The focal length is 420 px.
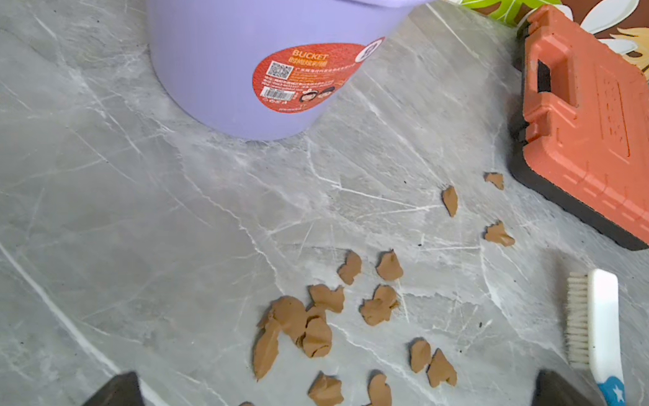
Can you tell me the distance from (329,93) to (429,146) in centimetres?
16.2

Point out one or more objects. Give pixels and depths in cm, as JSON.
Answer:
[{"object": "lilac bucket", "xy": [230, 53], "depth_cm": 24.1}]

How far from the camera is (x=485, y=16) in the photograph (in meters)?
0.613

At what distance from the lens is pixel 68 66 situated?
301mm

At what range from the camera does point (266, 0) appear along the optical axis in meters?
0.199

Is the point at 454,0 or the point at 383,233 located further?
the point at 454,0

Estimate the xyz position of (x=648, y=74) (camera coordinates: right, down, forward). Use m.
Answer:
(0.596, -0.222, 0.736)

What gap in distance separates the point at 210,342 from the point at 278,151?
0.480ft

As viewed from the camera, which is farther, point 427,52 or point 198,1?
point 427,52

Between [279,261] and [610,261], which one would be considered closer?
[279,261]

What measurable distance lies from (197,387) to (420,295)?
179 mm

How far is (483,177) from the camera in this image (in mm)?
433

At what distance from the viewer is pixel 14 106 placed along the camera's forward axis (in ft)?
0.909

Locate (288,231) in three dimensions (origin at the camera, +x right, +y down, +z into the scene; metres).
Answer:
(-0.027, 0.019, 0.322)

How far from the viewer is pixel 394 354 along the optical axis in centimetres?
31.8

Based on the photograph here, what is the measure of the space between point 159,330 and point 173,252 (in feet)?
0.152

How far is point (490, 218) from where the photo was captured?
1.354ft

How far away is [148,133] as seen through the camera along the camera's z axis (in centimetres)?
30.6
